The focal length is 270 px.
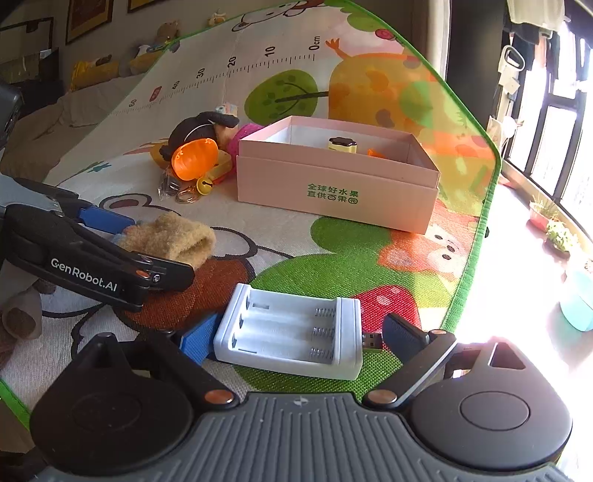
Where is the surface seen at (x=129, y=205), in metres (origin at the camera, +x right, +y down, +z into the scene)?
(-0.197, -0.051, 0.273)

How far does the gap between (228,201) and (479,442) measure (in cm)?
28.8

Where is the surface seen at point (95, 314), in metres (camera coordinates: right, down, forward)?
(-0.140, 0.045, 0.147)

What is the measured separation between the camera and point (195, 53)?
0.609m

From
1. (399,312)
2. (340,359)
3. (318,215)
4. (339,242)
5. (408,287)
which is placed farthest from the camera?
(318,215)

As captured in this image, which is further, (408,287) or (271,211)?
(271,211)

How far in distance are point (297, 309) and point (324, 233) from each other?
0.121 meters

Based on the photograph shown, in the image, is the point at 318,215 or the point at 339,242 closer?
the point at 339,242

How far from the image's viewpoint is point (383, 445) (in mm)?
41

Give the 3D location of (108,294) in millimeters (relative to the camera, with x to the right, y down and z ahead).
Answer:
(-101, 24, 120)

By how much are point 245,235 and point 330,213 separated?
84 mm

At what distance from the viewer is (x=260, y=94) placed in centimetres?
50.8

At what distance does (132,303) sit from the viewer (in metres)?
0.128

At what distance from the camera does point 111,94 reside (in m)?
1.177

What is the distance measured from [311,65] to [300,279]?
47.6 centimetres

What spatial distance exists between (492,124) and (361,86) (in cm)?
108.9

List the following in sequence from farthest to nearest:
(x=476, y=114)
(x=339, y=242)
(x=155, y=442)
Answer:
(x=476, y=114) > (x=339, y=242) > (x=155, y=442)

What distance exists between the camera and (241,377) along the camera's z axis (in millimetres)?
119

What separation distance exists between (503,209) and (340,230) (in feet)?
7.491

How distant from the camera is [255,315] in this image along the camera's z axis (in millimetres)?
135

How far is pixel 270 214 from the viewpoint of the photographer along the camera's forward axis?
27.0 centimetres

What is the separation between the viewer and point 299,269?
20.5 centimetres

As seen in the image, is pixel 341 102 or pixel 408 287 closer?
pixel 408 287
